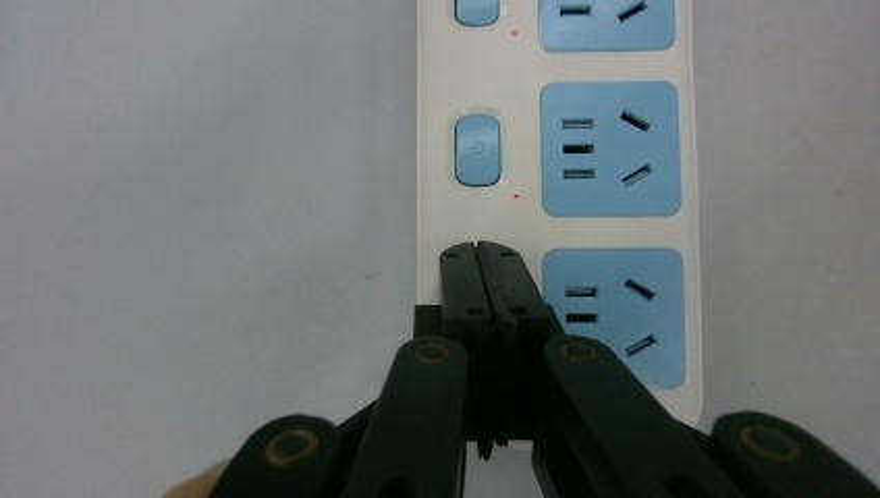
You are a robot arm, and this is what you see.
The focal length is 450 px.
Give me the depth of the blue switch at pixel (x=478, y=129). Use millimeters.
It's 117 mm away.

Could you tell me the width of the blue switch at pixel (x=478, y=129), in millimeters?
Around 11 mm, I'd say.

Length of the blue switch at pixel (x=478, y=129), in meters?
Estimated 0.018 m.

